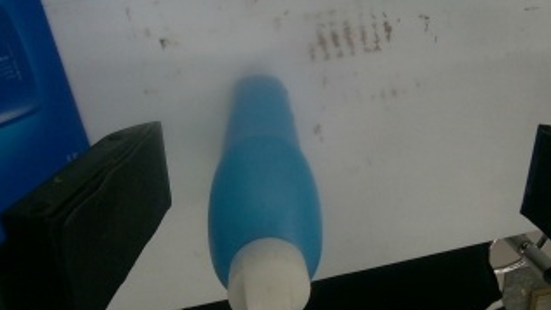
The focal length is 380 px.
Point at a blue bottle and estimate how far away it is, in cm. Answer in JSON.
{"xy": [264, 200], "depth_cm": 16.5}
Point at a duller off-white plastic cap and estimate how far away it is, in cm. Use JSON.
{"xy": [269, 286], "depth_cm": 14.3}
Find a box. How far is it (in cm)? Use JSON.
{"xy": [11, 132], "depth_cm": 21.7}
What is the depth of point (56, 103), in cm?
26.8
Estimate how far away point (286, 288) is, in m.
0.14
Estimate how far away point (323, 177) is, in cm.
34.9
